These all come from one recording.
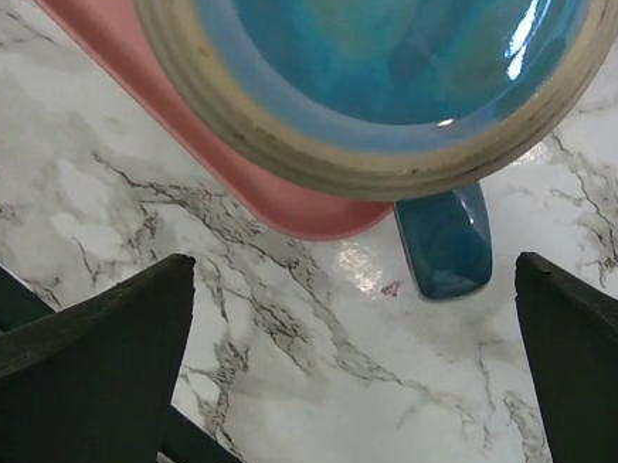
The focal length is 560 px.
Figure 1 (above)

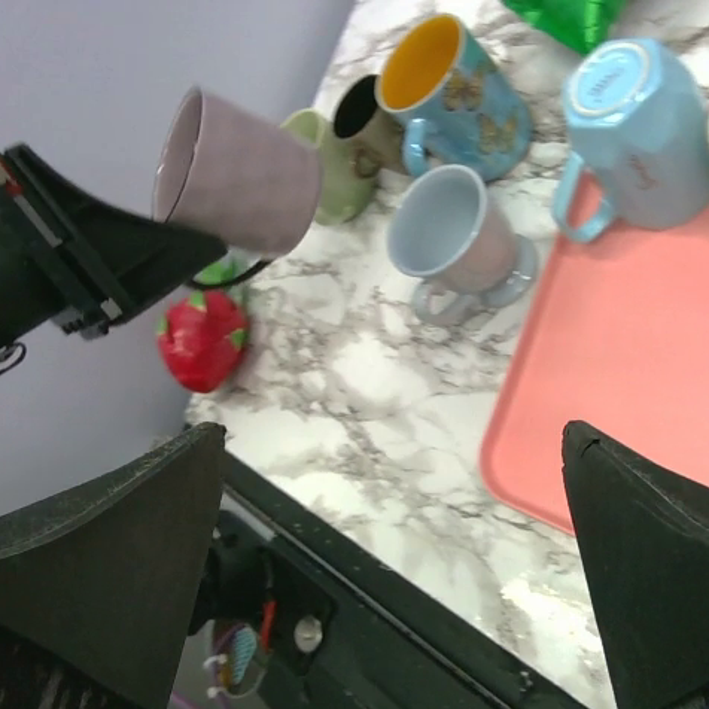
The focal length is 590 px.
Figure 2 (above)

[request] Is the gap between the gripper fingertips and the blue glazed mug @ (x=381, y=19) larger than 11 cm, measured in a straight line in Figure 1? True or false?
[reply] false
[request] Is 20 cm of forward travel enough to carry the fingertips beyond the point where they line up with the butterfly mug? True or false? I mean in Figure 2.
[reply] false
